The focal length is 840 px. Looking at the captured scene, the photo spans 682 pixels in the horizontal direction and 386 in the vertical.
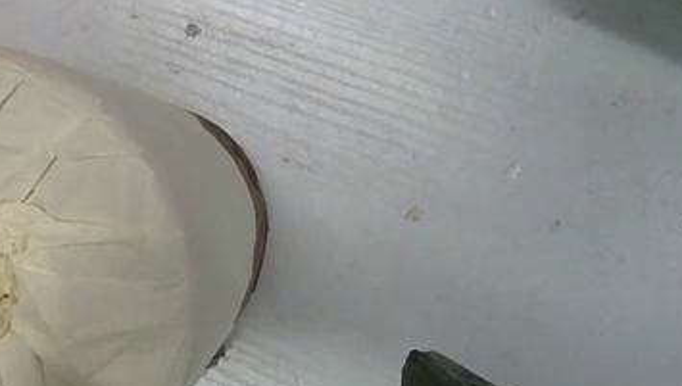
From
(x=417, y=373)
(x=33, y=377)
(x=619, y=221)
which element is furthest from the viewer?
(x=619, y=221)

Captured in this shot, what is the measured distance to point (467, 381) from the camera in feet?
0.42

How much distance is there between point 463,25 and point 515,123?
3.5 cm

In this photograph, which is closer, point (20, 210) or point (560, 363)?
point (20, 210)

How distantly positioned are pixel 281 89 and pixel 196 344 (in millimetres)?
121

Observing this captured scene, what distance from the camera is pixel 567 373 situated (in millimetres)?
276

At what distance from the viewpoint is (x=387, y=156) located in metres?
0.28

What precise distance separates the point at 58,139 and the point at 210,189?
39mm

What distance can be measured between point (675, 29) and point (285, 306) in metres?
0.14

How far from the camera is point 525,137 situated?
0.905 feet

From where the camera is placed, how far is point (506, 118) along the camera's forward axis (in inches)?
10.86

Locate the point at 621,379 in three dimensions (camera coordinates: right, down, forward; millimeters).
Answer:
(86, 59, 275)

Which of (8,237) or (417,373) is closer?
(417,373)

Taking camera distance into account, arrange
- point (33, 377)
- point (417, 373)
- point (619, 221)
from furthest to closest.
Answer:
1. point (619, 221)
2. point (33, 377)
3. point (417, 373)

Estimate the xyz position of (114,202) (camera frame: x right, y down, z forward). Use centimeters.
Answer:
(-4.6, 0.2, 16.4)

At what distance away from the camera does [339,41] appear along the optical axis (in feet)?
0.91

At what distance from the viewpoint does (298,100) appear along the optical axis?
277mm

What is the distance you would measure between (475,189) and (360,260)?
1.67 inches

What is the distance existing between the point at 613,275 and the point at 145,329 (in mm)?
164

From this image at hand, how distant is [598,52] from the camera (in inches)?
10.83

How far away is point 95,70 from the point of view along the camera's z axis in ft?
0.91

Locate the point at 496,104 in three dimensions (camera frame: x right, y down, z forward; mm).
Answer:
(47, -27, 276)

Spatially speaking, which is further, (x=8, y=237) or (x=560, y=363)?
(x=560, y=363)
